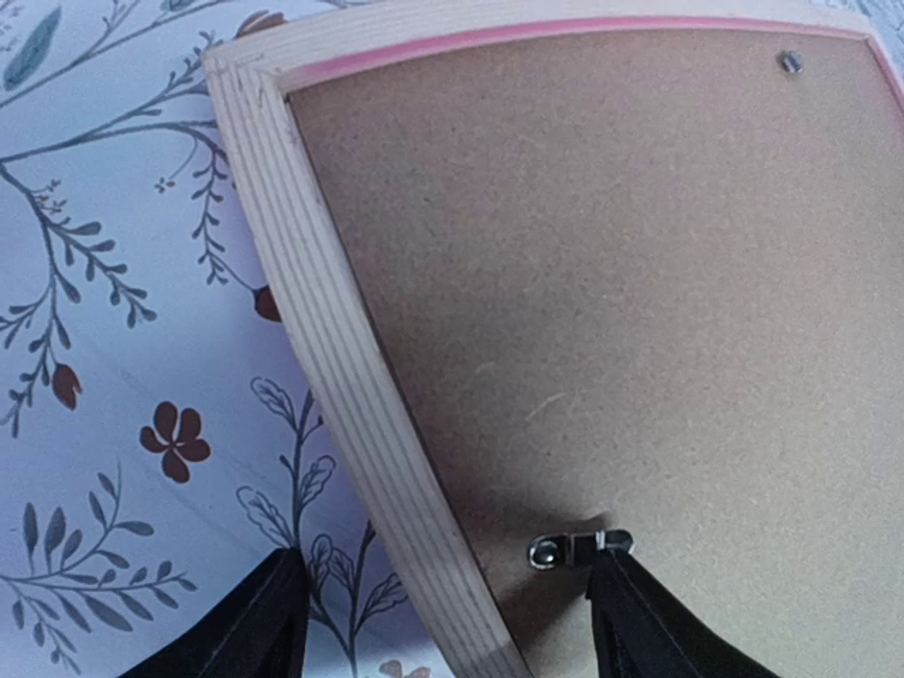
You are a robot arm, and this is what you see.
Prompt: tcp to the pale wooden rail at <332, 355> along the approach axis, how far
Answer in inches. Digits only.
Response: 0.7

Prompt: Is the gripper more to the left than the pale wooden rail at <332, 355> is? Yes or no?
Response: no

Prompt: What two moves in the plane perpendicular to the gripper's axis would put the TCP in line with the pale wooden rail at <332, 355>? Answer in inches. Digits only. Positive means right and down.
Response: -0.9, -1.8

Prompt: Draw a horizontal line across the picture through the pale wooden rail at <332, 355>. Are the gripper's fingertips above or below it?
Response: below

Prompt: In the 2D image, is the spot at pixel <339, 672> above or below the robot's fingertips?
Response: below

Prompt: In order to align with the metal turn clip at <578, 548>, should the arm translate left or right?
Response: right

